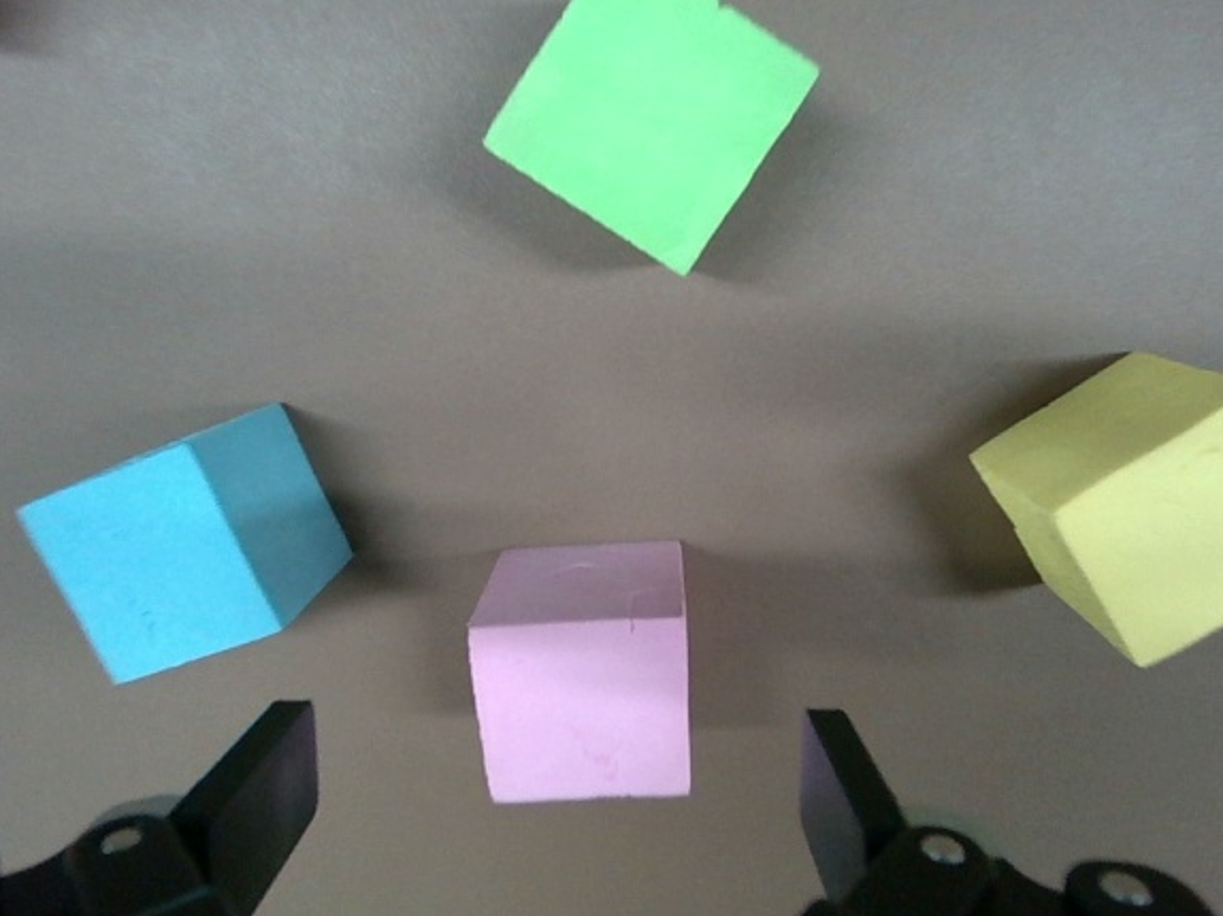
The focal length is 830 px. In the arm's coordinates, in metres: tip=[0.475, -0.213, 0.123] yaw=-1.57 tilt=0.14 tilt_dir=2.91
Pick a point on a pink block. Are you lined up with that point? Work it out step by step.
Pink block: pixel (580, 672)
Spot straight below the gripper: (594, 530)
Error right in the image: about -0.001 m
Error up in the image: about -0.023 m
Image right, in the arm's axes = (cos(yaw), sin(yaw)) = (cos(-1.57), sin(-1.57)) = (0.001, -1.000)
Image up, in the arm's axes = (-sin(yaw), cos(yaw)) = (1.000, 0.001)
Move = error right * image right + error up * image up = -0.001 * (0.001, -1.000) + (-0.023) * (1.000, 0.001) = (-0.023, 0.001) m
Target = tip + move = (0.475, -0.213) + (-0.023, 0.001) = (0.452, -0.212) m
Length of the move = sqrt((-0.023)^2 + 0.001^2) = 0.023 m
Lined up (within 0.02 m)? 0.023 >= 0.02, so no
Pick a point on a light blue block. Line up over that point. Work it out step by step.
Light blue block: pixel (184, 537)
Spot straight below the gripper: (594, 530)
Error right in the image: about -0.113 m
Error up in the image: about 0.019 m
Image right, in the arm's axes = (cos(yaw), sin(yaw)) = (cos(-1.57), sin(-1.57)) = (0.001, -1.000)
Image up, in the arm's axes = (-sin(yaw), cos(yaw)) = (1.000, 0.001)
Move = error right * image right + error up * image up = -0.113 * (0.001, -1.000) + 0.019 * (1.000, 0.001) = (0.019, 0.113) m
Target = tip + move = (0.475, -0.213) + (0.019, 0.113) = (0.494, -0.100) m
Length of the move = sqrt(0.019^2 + 0.113^2) = 0.115 m
Already lined up (within 0.02 m)? 0.115 >= 0.02, so no
